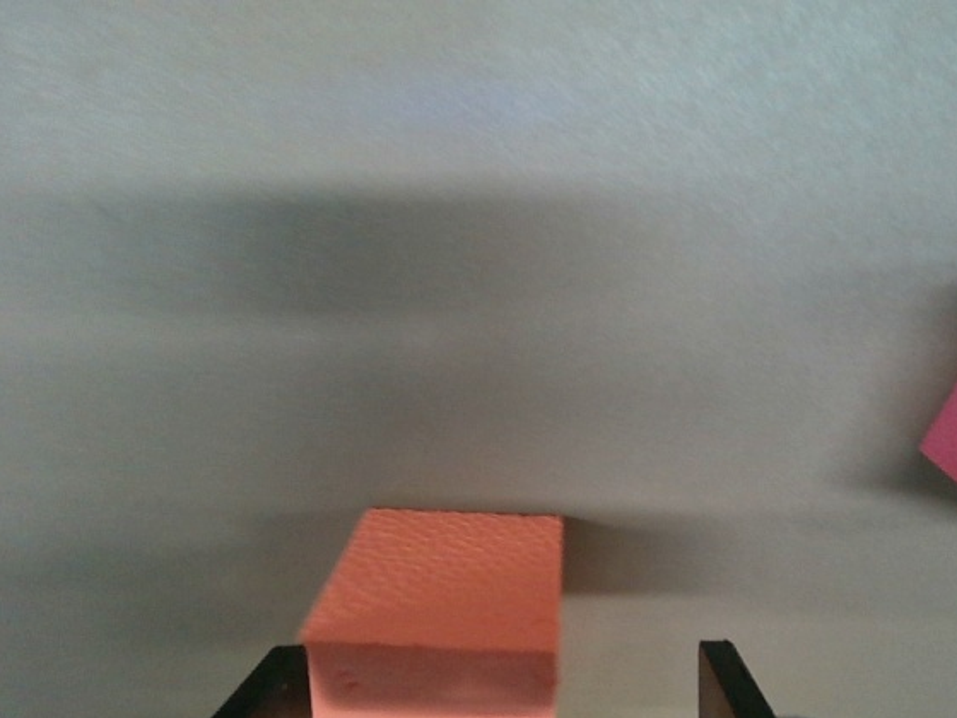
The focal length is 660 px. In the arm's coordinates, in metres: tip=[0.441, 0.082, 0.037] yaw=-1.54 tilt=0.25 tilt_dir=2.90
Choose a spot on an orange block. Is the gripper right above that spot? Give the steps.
Orange block: pixel (433, 624)
Where the gripper would land: (505, 653)
Error right in the image ≈ -0.016 m
Error up in the image ≈ 0.013 m
Image right, in the arm's axes = (cos(yaw), sin(yaw)) = (cos(-1.54), sin(-1.54)) = (0.031, -1.000)
Image up, in the arm's axes = (-sin(yaw), cos(yaw)) = (1.000, 0.031)
Move = error right × image right + error up × image up = -0.016 × (0.031, -1.000) + 0.013 × (1.000, 0.031) = (0.013, 0.016) m
Target = tip + move = (0.441, 0.082) + (0.013, 0.016) = (0.454, 0.098) m
Length of the move = √(0.013² + 0.016²) = 0.021 m
Lined up (within 0.02 m)? 0.021 ≥ 0.02, so no
